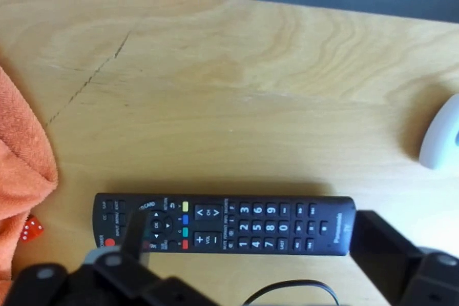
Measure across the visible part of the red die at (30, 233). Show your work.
Real size ≈ 2.2 cm
Endpoints: (26, 242), (38, 219)
Apparent size = √((38 - 26)² + (242 - 219)²) = 26 px
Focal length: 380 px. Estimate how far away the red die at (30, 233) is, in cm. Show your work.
Distance from the camera = focal length × real size / apparent size = 380 × 2.2 / 26 = 32.2 cm
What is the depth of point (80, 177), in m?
0.328
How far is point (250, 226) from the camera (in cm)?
30.4
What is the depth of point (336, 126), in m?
0.307
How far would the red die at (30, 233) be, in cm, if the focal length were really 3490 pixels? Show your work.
Distance from the camera = focal length × real size / apparent size = 3490 × 2.2 / 26 = 295.3 cm
